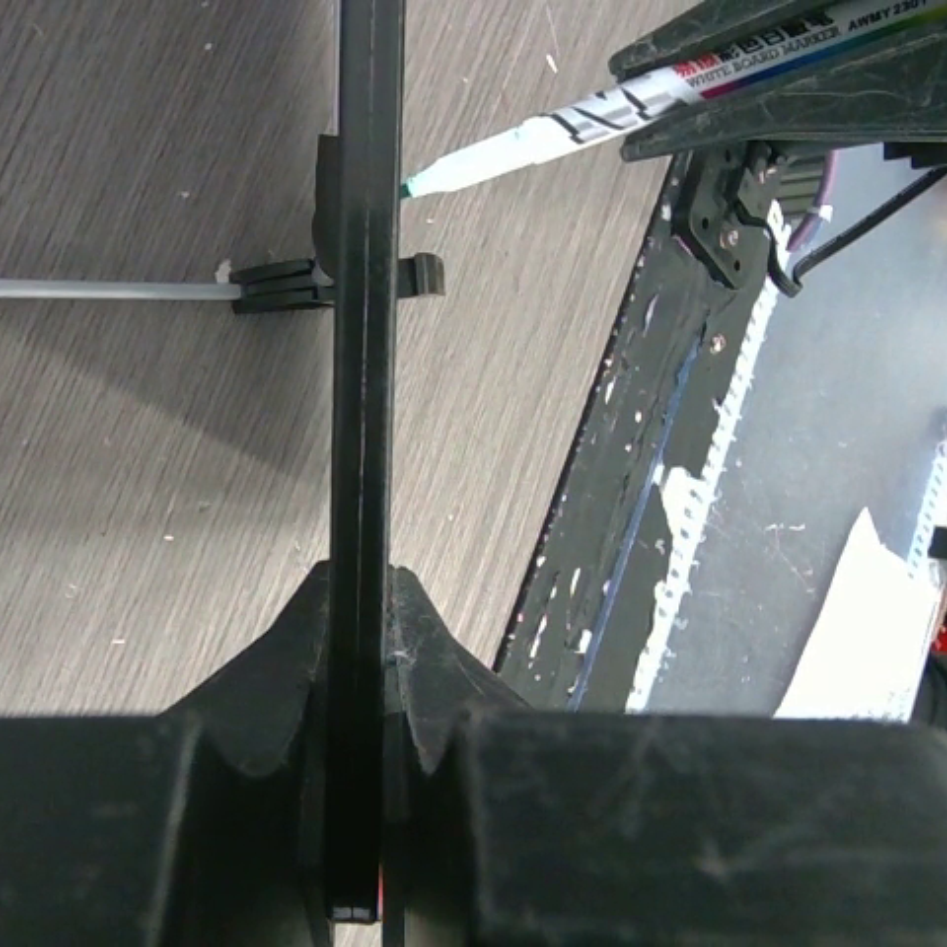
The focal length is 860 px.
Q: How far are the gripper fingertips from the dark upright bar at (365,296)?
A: 3.1 in
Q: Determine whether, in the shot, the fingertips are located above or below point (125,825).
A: above
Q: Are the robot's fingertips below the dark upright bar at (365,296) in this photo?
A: yes
